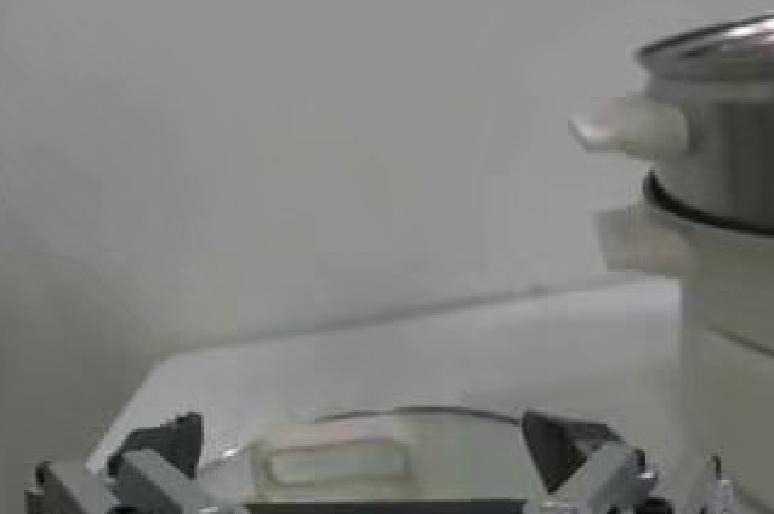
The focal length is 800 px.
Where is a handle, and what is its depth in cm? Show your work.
Pixel: (636, 124)
Edges: (571, 127), (687, 127)
Size in the image = 687 - 571 = 116 px
Actual size ~ 5.2 cm
Distance = focal length * actual size / size in the image = 800 * 5.2 / 116 = 35.9 cm
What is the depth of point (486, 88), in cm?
68.6
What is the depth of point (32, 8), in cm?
70.6
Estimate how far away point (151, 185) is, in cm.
73.7
